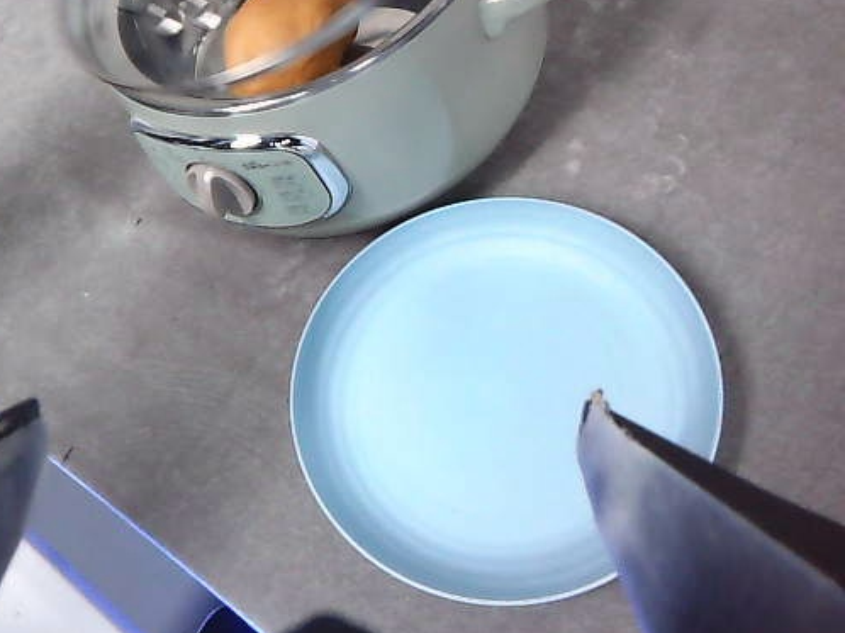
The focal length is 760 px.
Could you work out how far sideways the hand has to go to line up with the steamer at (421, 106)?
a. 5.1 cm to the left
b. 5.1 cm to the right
b
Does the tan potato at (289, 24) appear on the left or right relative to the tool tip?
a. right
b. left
b
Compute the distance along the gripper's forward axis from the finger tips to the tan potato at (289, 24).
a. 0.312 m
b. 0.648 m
a
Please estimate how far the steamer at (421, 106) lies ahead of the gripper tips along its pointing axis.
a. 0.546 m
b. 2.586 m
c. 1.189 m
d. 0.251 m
d
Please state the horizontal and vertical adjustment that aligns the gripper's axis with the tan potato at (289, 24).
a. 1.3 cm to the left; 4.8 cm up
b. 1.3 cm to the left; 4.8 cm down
a
